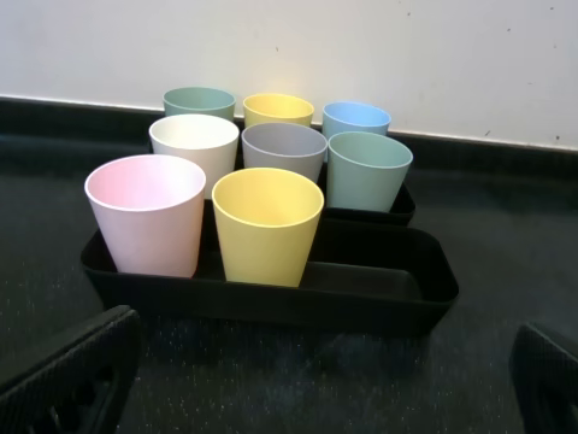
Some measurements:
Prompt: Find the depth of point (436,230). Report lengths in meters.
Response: Around 0.403 m.

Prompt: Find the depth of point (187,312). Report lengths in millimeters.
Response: Depth: 275 mm.

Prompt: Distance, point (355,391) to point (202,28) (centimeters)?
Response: Around 38.6 cm, point to point.

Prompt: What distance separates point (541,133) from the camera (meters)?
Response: It's roughly 0.504 m from the lens.

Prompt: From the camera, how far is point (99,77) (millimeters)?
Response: It's 451 mm away.

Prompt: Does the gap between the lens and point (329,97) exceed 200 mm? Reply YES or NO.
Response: YES.

